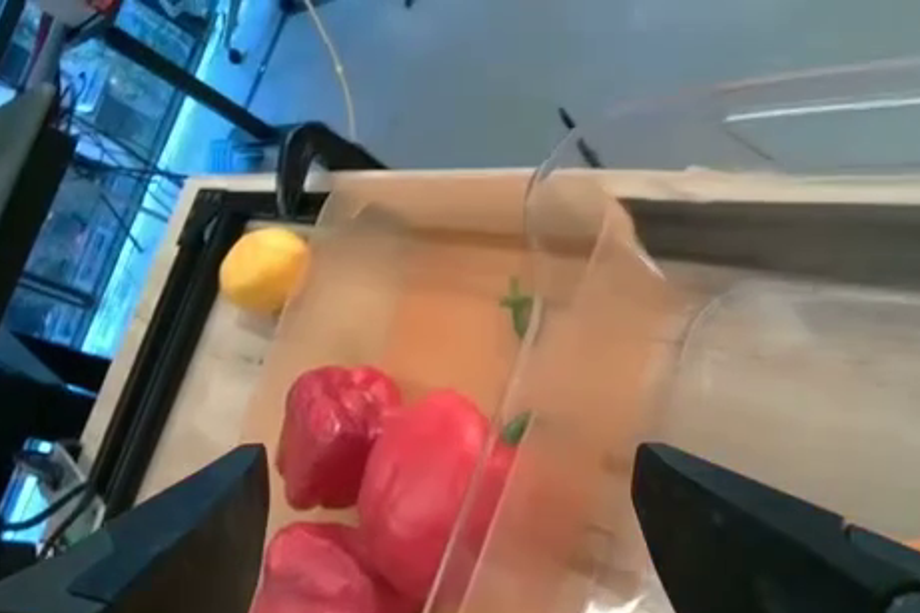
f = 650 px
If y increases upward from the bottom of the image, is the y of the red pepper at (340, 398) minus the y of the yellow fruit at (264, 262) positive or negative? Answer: Negative.
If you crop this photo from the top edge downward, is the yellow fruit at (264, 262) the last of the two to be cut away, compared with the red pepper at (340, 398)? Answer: No.
